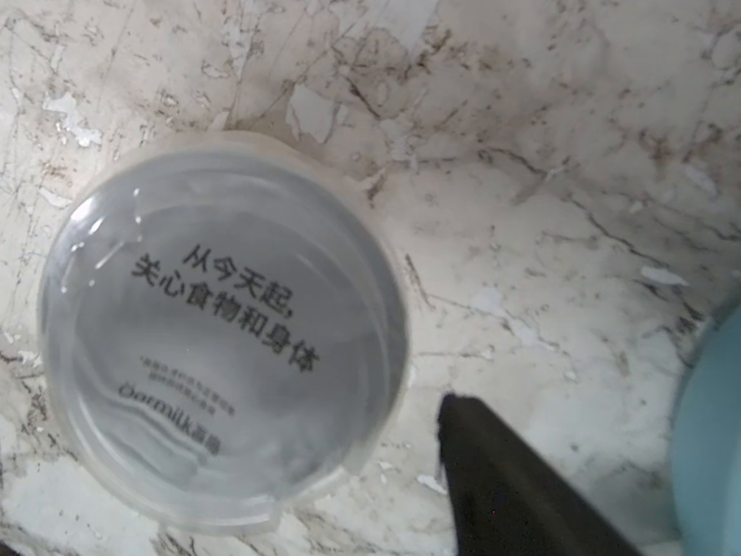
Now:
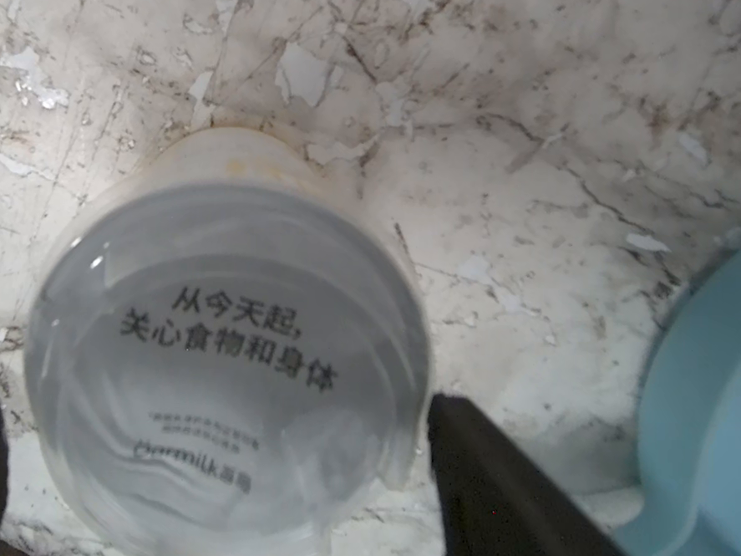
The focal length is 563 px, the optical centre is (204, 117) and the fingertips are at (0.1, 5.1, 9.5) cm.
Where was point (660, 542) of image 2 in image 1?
out of view
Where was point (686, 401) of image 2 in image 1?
[712, 436]
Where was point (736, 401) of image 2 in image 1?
out of view
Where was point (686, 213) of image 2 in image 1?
[701, 246]
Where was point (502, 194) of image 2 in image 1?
[509, 226]
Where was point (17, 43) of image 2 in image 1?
[58, 90]
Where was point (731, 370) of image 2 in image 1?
out of view
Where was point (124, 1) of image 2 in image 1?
[149, 50]
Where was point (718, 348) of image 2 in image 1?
out of view
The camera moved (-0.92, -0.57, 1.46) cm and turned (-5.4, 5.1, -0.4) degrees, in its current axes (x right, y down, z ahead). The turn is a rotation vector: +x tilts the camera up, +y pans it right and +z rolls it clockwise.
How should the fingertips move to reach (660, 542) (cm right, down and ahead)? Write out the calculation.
In image 1: out of view, so can't triangulate
Estimated depth ≈ 14.2 cm
Right of the camera ≈ 11.5 cm
Down from the camera ≈ 10.0 cm
Offset = (right, down, depth) − fingertips = (11.5, 10.0, 14.2) − (0.1, 5.1, 9.5) = (11.4, 4.9, 4.7) cm
Would the fingertips close on that exact spot? no
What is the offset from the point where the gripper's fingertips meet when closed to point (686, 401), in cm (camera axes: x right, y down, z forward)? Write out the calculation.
In image 1: (712, 436)
Lens distortion: small
Without the rotation = (712, 436) rotated by (5.4, -5.1, 0.4) degrees = (606, 353)
Parallax in x = 606 − 686 = -80 px
Pixels from centre = 606 − 204 = 402 px
Depth = (focal length × move right − pixels from centre × move ahead) ÷ parallax = (563 × (-0.92) − 402 × 1.46) ÷ (-80) = (-517.96 − 586.92) ÷ (-80) = -1104.88 ÷ (-80) = 13.8 cm
Right of the camera ≈ 11.8 cm
Down from the camera ≈ 6.5 cm
Offset = (right, down, depth) − fingertips = (11.8, 6.5, 13.8) − (0.1, 5.1, 9.5) = (11.7, 1.4, 4.3) cm
Would the fingertips close on that exact spot? no
